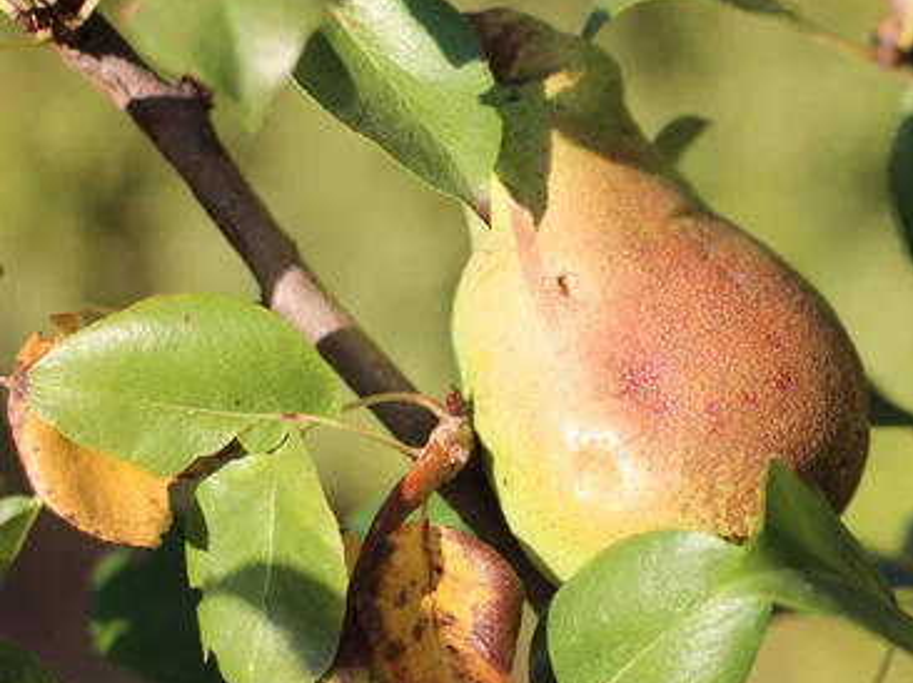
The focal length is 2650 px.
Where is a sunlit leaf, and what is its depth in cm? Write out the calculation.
Location: (180, 382)
Edge pixels: (16, 390), (333, 372)
Size in the image = √((333 - 16)² + (390 - 372)²) = 318 px
Real size ≈ 5.3 cm
Depth = focal length × real size / size in the image = 2650 × 5.3 / 318 = 44.2 cm
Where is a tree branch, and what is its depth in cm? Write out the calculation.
Location: (280, 260)
Edge pixels: (86, 26), (550, 594)
Size in the image = √((550 - 86)² + (594 - 26)²) = 733 px
Real size ≈ 13.2 cm
Depth = focal length × real size / size in the image = 2650 × 13.2 / 733 = 47.7 cm
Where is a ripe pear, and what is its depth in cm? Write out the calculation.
Location: (634, 330)
Edge pixels: (490, 11), (739, 539)
Size in the image = √((739 - 490)² + (539 - 11)²) = 584 px
Real size ≈ 10.2 cm
Depth = focal length × real size / size in the image = 2650 × 10.2 / 584 = 46.3 cm
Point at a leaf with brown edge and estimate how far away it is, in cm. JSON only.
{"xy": [445, 641], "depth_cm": 44.1}
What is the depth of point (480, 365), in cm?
46.7
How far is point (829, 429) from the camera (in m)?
0.465
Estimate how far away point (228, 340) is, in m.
0.446
